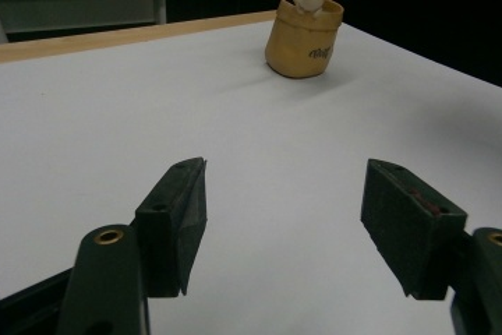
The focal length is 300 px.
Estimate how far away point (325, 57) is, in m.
0.369
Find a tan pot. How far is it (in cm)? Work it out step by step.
Pixel: (299, 49)
Endpoints: (273, 27), (332, 45)
Apparent span = sqrt((332 - 273)**2 + (45 - 27)**2) = 62 px
Physical span ~ 7.3 cm
Depth = focal length * physical span / apparent span = 300 * 7.3 / 62 = 35.3 cm
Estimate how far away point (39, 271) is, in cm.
15.8
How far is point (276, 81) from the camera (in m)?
0.363
